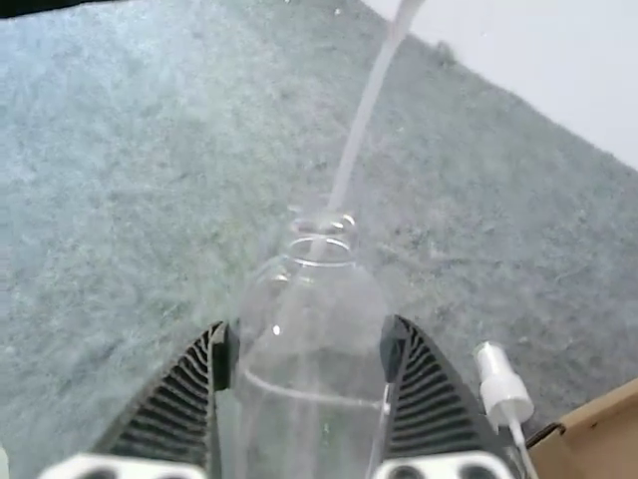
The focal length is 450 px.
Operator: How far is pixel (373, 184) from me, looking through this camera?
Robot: 33 cm.
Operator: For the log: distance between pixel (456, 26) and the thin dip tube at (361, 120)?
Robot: 17 cm.
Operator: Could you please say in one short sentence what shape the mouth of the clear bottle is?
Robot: The mouth of the bottle is round.
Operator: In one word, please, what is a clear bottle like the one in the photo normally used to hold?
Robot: Liquid
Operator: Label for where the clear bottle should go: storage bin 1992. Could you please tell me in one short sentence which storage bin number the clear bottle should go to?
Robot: The clear bottle should go to storage bin 1992.
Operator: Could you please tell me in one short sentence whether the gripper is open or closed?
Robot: The gripper is closed around a clear bottle.
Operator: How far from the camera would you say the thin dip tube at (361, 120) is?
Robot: 37 cm.
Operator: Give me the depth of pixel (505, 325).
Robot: 27 cm.
